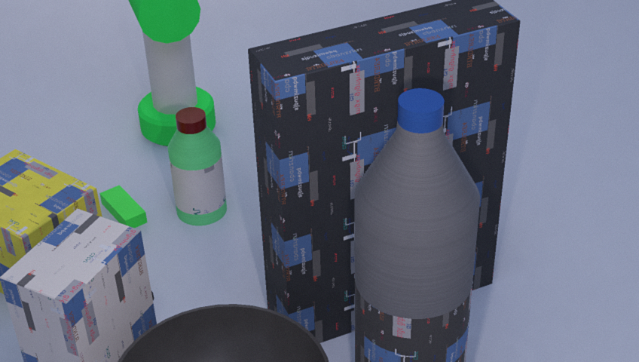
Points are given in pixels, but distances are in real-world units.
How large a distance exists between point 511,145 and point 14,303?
2.007ft

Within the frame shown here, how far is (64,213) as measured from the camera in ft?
3.018

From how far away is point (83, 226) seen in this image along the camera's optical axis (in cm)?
79.5

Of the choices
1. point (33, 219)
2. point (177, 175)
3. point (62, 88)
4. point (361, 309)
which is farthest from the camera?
point (62, 88)

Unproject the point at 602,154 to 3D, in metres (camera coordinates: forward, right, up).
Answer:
(1.132, 0.320, 0.029)

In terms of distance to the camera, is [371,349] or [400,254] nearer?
[400,254]

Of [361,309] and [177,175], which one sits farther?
[177,175]

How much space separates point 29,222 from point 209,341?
19.9cm

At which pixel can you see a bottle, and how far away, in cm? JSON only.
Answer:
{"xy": [414, 242], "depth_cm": 67.1}

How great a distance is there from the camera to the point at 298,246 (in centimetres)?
83.0

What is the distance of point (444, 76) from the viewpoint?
795mm

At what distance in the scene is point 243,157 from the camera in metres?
1.144

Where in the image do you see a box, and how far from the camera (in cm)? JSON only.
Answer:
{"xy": [348, 121], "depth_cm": 77.9}

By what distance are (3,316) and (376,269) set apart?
0.424 meters

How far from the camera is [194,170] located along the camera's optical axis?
39.58 inches

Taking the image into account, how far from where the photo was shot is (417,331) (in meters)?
0.721

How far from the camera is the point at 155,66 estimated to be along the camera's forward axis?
1.123 metres

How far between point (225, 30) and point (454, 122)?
63.2cm

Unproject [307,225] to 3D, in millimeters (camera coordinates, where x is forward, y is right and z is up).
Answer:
(821, -10, -36)
